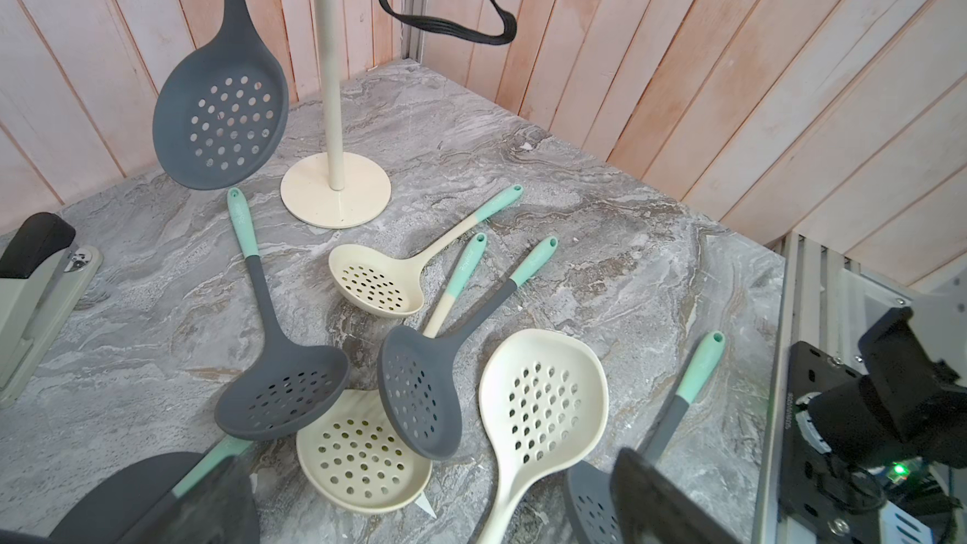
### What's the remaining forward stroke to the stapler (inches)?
About 8.2 inches.

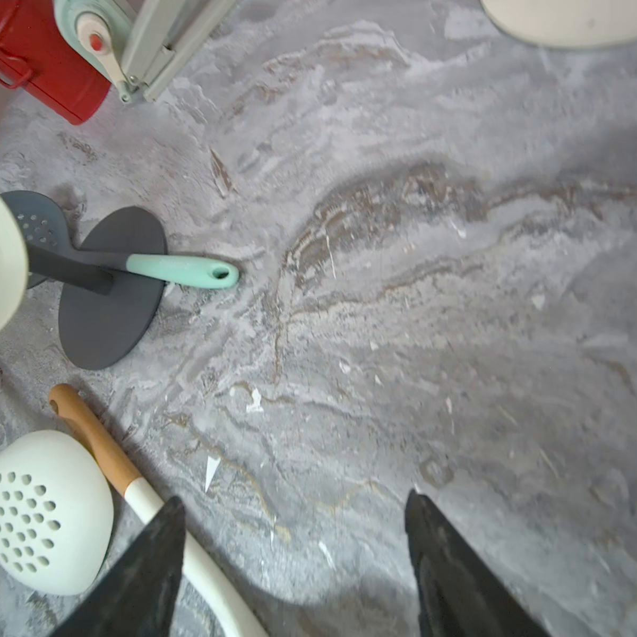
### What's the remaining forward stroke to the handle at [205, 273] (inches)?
About 6.7 inches.

